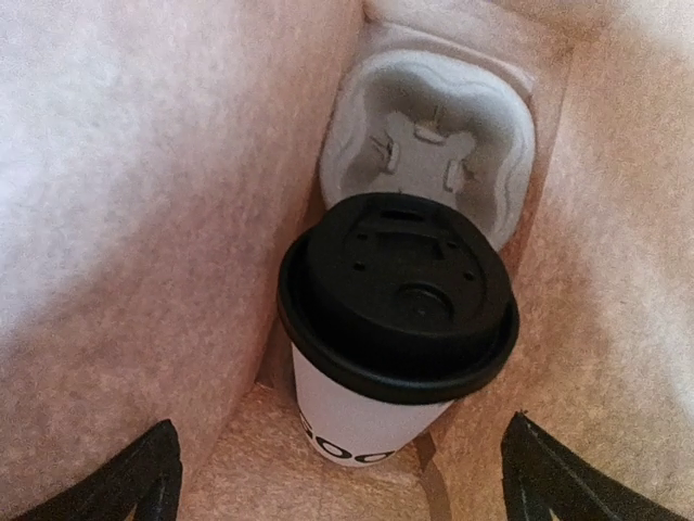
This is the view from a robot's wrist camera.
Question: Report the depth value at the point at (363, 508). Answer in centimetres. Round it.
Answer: 15

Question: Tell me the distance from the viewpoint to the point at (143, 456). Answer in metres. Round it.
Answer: 0.07

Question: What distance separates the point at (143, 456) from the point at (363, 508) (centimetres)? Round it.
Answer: 12

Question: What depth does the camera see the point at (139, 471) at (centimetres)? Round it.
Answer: 7

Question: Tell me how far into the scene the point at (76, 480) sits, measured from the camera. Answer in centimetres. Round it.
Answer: 6

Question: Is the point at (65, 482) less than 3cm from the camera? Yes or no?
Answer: no

